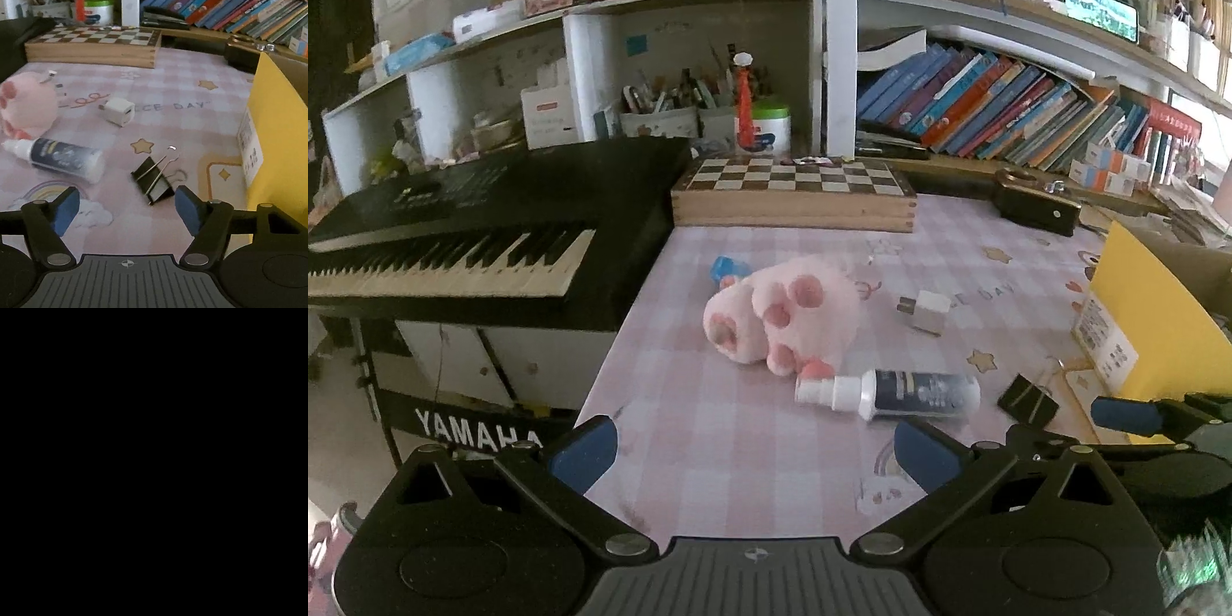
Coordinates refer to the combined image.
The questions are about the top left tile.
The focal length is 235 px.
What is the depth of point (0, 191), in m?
0.213
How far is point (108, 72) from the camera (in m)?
0.425
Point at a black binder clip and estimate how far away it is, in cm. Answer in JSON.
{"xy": [154, 180], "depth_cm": 21.0}
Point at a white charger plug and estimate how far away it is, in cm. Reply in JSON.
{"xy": [119, 110], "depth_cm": 28.6}
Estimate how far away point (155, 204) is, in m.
0.208
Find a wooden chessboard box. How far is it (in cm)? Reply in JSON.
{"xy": [93, 46], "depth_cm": 43.2}
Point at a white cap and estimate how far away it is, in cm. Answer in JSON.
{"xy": [19, 148], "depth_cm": 23.2}
